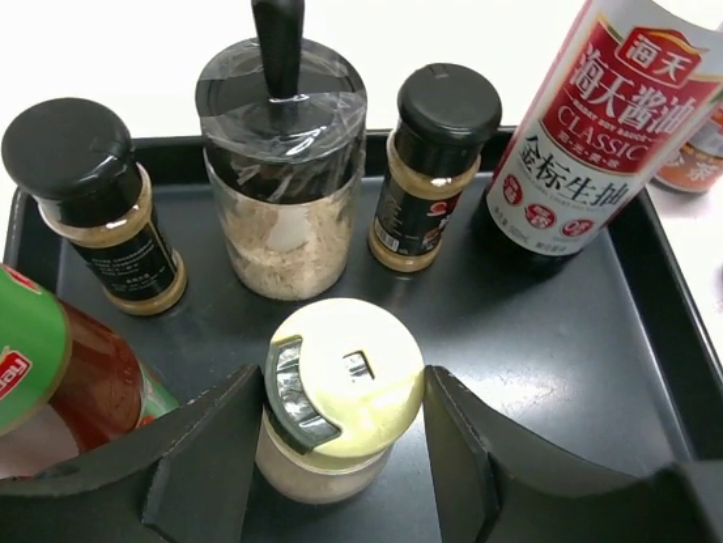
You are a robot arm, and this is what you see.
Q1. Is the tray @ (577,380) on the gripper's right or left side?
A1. right

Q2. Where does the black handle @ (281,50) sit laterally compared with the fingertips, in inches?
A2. left: 0.8 inches

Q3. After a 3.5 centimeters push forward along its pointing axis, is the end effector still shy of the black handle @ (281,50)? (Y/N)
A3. Y

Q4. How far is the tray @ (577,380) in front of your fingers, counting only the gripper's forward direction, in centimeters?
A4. approximately 6.4 centimeters

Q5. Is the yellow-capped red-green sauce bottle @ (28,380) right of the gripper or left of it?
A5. left

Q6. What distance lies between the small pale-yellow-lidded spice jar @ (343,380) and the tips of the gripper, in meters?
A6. approximately 0.011 meters

